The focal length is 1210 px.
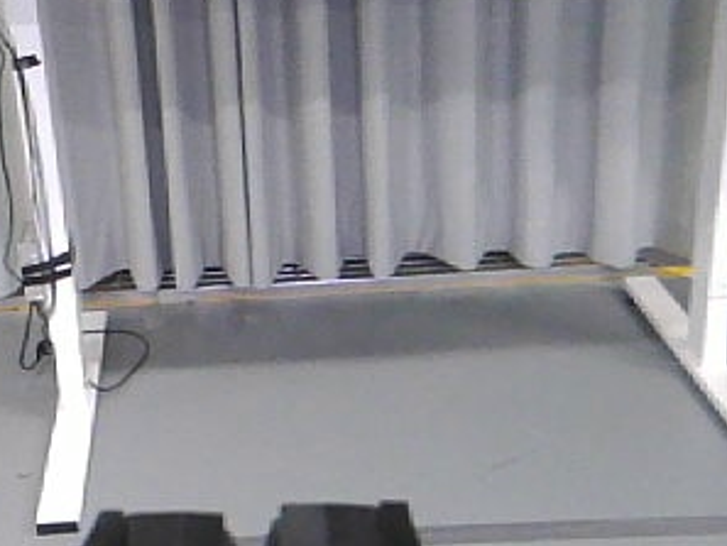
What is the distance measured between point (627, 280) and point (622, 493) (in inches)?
27.06

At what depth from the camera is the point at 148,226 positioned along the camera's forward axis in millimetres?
2247

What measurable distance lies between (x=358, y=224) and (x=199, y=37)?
47.8 cm

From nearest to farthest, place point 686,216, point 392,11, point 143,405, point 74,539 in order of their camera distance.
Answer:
1. point 74,539
2. point 143,405
3. point 392,11
4. point 686,216

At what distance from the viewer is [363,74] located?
7.198 feet

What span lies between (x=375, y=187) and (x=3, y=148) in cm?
70.1

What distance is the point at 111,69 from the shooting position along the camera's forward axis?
2145 mm

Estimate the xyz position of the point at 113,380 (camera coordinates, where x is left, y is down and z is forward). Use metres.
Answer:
(0.427, 0.185, 2.035)

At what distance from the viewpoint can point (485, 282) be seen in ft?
7.78

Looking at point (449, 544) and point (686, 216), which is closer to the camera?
point (449, 544)

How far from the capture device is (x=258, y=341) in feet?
7.12

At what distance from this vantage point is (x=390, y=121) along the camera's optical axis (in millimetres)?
2250

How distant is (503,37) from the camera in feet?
7.34

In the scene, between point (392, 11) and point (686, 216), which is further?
point (686, 216)

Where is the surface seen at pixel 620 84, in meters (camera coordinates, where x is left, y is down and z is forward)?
(-0.465, -0.343, 2.263)

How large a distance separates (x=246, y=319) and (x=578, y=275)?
0.66m

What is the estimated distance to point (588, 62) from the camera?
7.459ft

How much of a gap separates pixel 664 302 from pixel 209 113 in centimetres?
89.7

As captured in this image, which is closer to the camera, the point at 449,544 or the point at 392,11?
the point at 449,544

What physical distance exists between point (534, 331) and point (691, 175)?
0.46 meters

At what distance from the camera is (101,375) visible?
6.729ft

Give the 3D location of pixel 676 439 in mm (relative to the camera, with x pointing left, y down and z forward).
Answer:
(-467, 251, 1871)

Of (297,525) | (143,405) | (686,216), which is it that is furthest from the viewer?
(686,216)
